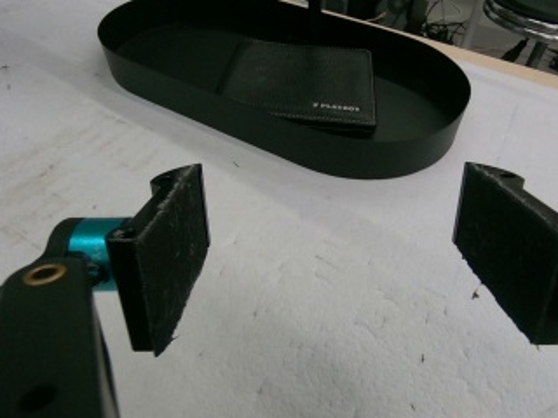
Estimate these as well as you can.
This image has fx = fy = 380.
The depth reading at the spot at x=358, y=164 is 221 millimeters.
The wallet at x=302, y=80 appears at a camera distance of 277 millimeters.
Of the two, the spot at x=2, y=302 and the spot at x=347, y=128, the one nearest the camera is the spot at x=2, y=302.
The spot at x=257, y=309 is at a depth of 172 millimeters.
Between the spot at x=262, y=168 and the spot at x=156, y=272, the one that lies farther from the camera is the spot at x=262, y=168.
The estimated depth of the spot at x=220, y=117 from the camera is 250 millimeters.
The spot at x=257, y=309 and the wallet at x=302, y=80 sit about 176 millimeters from each other.
